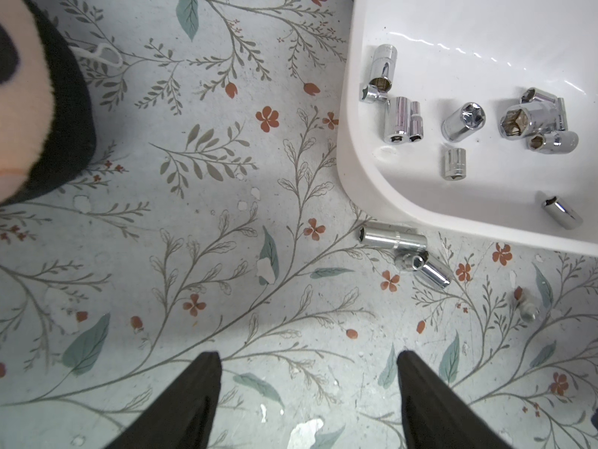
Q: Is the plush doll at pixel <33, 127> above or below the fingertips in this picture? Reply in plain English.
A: In the picture, the plush doll at pixel <33, 127> is above the fingertips.
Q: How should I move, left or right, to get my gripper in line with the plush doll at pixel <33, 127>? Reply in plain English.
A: Relative to the end effector, the plush doll at pixel <33, 127> falls on the left.
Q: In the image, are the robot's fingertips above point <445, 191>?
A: No.
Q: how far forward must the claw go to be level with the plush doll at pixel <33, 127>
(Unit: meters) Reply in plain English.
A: Along the gripper's pointing direction, the plush doll at pixel <33, 127> lies ahead of the fingertips by 0.041 meters.
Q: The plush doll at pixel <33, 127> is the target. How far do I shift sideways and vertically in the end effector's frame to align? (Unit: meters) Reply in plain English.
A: To center the plush doll at pixel <33, 127> on the tool axis, the gripper moves 0.110 meters to the left and 0.075 meters up.
